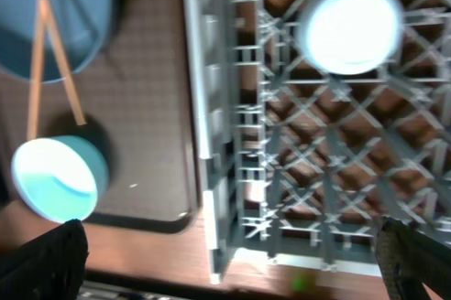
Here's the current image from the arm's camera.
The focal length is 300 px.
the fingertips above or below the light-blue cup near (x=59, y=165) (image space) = below
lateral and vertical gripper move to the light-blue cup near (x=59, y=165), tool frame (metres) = left: 0.236; down: 0.141
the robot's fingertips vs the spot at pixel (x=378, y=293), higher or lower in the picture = higher
